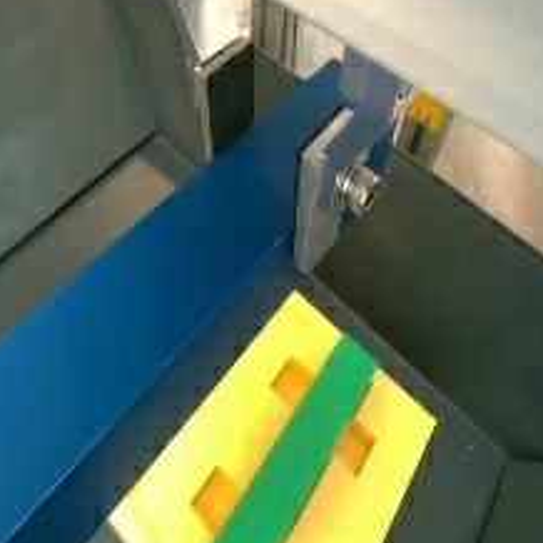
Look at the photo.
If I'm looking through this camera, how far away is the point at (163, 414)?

12.3 centimeters

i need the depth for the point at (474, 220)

34.6 centimeters

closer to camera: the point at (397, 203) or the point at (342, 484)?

The point at (342, 484)

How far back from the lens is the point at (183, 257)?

13.3 centimeters

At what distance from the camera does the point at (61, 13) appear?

48.5 centimeters

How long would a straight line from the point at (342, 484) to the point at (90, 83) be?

47.6 centimeters

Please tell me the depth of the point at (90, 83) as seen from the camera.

50.6 centimeters

